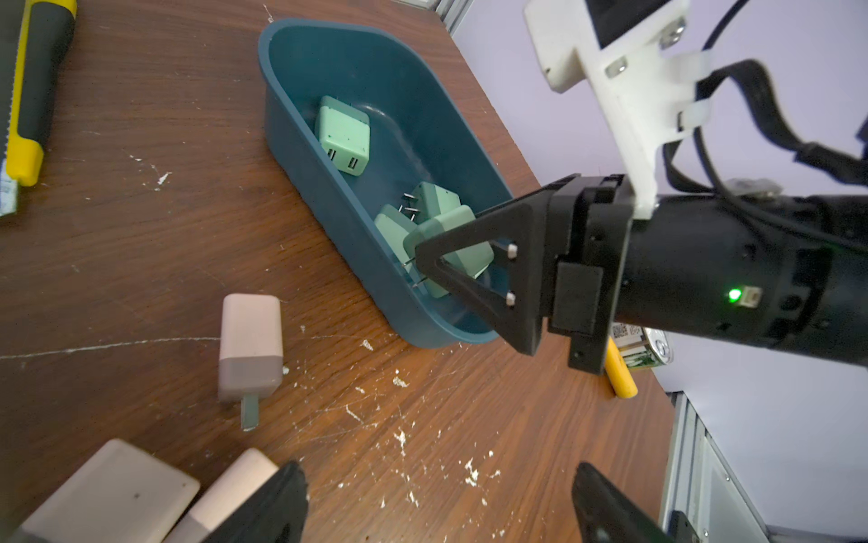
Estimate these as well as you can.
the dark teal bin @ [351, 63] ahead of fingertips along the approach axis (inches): 9.7
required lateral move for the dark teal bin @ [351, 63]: left
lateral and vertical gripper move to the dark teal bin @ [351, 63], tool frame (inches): left: 2.8 and up: 5.3
